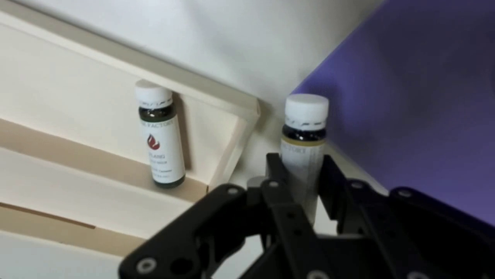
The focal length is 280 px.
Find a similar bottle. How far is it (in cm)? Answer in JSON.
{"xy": [164, 149], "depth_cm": 19.0}
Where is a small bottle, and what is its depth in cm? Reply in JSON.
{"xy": [306, 149], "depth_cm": 15.0}
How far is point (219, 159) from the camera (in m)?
0.223
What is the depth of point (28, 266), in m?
0.301
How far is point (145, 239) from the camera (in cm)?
27.4
